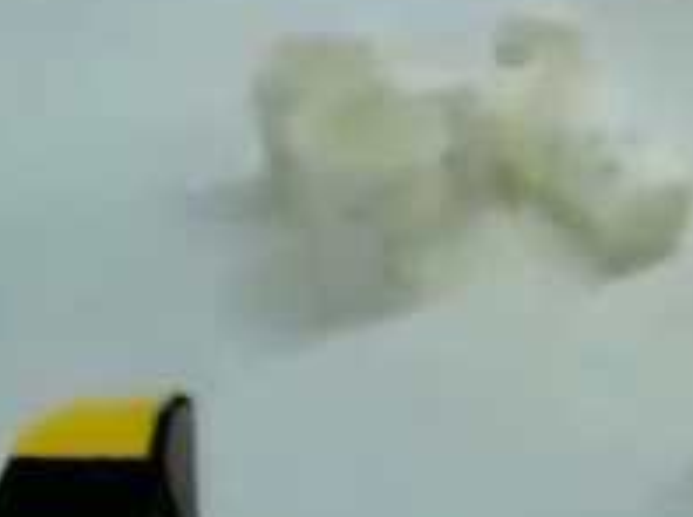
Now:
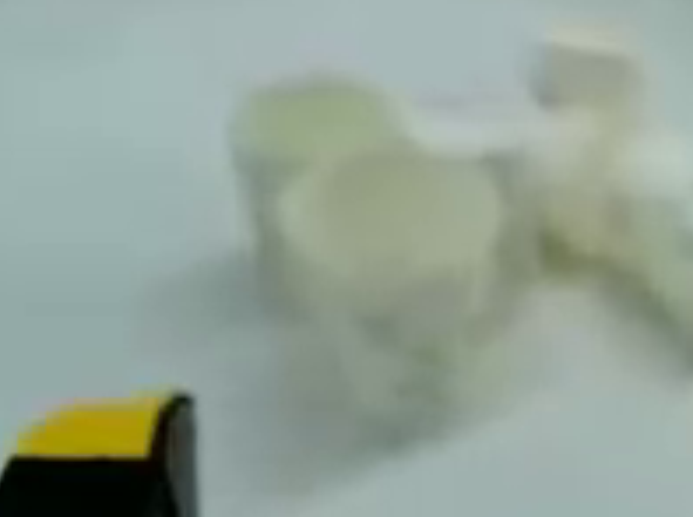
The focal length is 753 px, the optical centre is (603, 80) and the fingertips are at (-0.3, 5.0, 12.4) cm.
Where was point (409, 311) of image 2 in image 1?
[386, 207]
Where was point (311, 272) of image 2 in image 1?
[312, 182]
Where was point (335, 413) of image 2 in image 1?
[324, 295]
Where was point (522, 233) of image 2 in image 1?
[481, 166]
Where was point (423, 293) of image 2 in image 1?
[391, 190]
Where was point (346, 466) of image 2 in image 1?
[328, 329]
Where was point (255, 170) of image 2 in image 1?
[270, 99]
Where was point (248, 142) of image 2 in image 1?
[265, 77]
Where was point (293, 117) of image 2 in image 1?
[303, 64]
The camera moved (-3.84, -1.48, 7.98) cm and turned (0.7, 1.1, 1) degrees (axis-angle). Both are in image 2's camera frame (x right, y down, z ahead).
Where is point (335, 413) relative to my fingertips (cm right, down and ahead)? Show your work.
Match in image 1: (324, 295)
Lens distortion: too large to triangulate
Depth by eye ~ 24.5 cm
Right of the camera ~ -9.9 cm
Down from the camera ~ 12.2 cm
Offset = (right, down, depth) - fingertips = (-9.9, 12.2, 24.5) - (-0.3, 5.0, 12.4) = (-9.6, 7.2, 12.1) cm
Between the fingers? no
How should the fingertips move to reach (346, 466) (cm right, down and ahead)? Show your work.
Match in image 1: (328, 329)
Lens distortion: too large to triangulate
Depth by eye ~ 22.4 cm
Right of the camera ~ -8.9 cm
Down from the camera ~ 13.3 cm
Offset = (right, down, depth) - fingertips = (-8.9, 13.3, 22.4) - (-0.3, 5.0, 12.4) = (-8.6, 8.3, 10.0) cm
Between the fingers? no
